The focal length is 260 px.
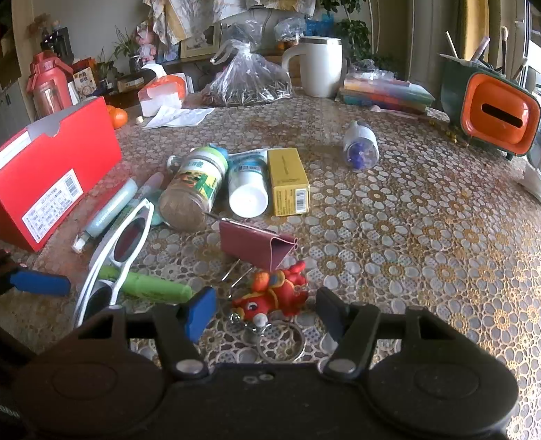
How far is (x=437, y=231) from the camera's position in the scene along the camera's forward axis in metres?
0.20

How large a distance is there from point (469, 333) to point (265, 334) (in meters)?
0.15

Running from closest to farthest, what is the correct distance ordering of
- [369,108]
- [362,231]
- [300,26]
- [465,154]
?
[362,231] < [465,154] < [369,108] < [300,26]

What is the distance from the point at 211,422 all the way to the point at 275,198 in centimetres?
18.5

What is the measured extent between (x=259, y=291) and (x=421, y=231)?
0.508 ft

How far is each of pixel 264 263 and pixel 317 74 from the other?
461 millimetres

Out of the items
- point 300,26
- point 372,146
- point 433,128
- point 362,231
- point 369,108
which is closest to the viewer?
point 362,231

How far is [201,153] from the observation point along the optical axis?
0.23 meters

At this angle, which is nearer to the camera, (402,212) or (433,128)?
(402,212)

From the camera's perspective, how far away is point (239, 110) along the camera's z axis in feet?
1.50

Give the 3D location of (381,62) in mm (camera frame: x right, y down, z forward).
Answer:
(677, -969, 1268)

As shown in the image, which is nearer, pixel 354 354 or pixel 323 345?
pixel 354 354

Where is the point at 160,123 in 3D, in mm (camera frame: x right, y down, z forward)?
(-212, -188, 443)

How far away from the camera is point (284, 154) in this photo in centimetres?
24.8

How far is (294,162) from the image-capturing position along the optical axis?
23.5 cm

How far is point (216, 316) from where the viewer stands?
6.25 inches

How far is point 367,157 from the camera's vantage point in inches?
10.50

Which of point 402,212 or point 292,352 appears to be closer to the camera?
point 292,352

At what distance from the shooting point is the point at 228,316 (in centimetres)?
15.8

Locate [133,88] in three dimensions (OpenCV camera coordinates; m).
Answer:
(-1.039, -1.020, 1.596)

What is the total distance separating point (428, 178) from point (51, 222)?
0.46 m

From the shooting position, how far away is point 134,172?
1.020 ft

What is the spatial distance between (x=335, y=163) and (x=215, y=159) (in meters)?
0.14
